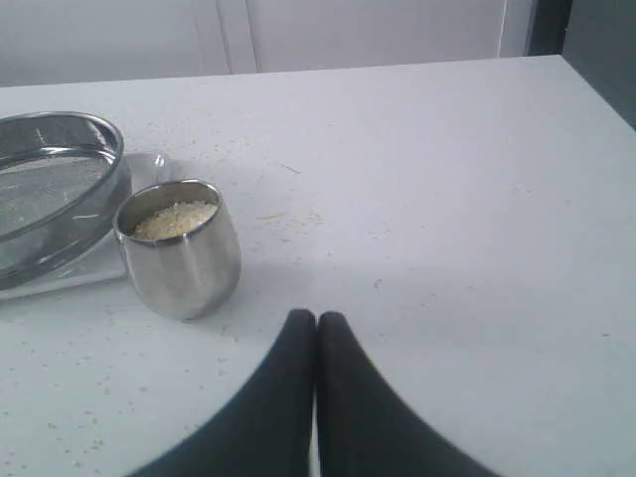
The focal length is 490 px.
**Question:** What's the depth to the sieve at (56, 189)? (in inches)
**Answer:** approximately 19.1 in

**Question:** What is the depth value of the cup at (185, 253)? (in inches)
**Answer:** approximately 11.7 in

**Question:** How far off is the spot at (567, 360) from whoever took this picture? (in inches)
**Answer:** approximately 11.4 in

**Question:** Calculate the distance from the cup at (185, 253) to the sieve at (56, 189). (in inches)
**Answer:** approximately 10.3 in

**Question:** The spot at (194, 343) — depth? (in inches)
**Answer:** approximately 12.8 in

